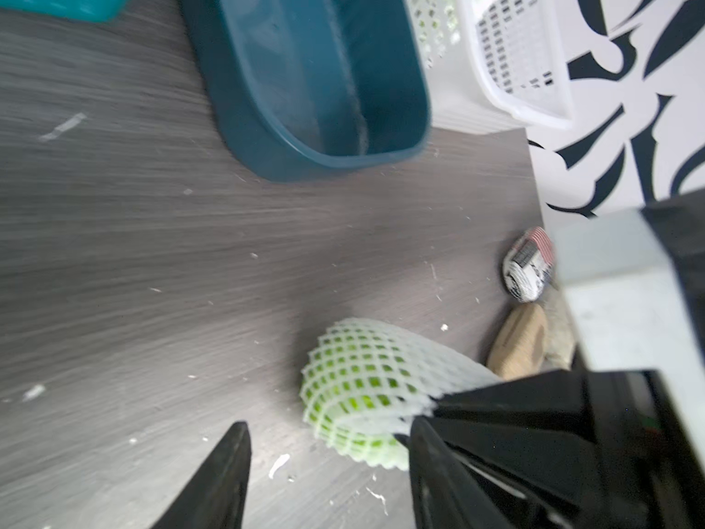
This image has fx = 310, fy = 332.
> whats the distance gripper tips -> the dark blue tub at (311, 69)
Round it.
About 10 in.
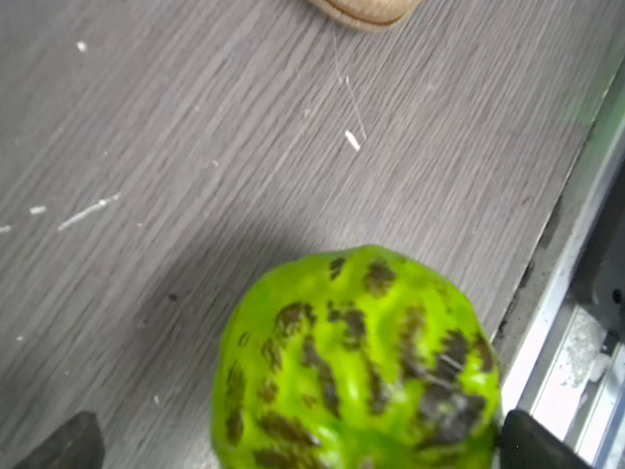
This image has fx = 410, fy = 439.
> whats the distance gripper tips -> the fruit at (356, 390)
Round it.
About 1 in.
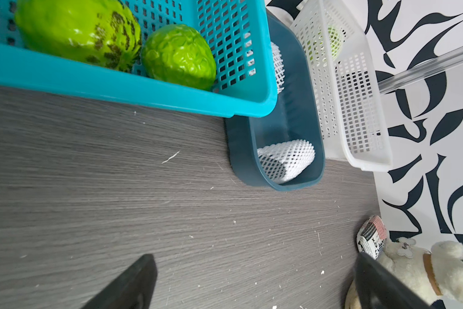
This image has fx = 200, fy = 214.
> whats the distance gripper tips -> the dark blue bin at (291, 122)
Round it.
About 12 in.
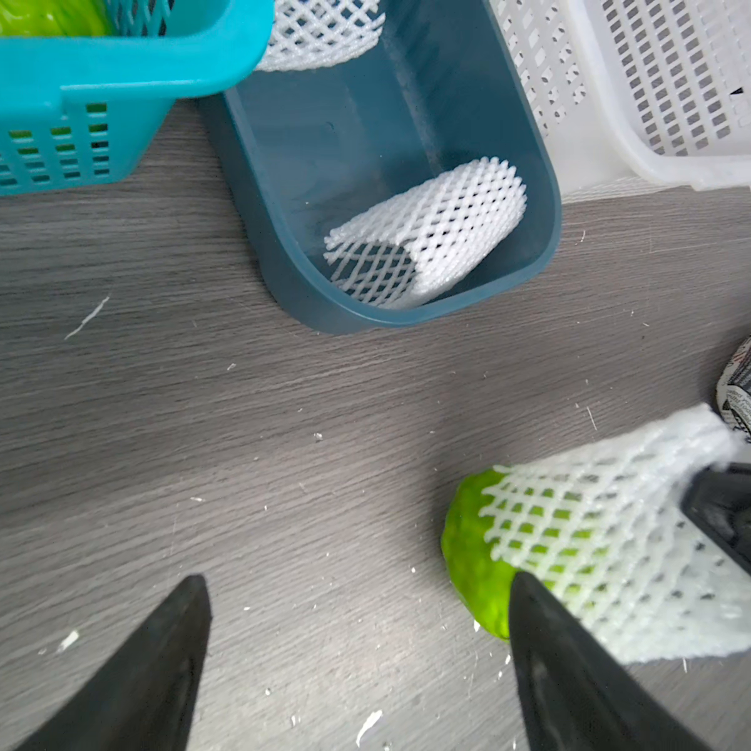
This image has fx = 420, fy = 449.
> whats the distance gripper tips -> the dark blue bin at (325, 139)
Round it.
About 9 in.
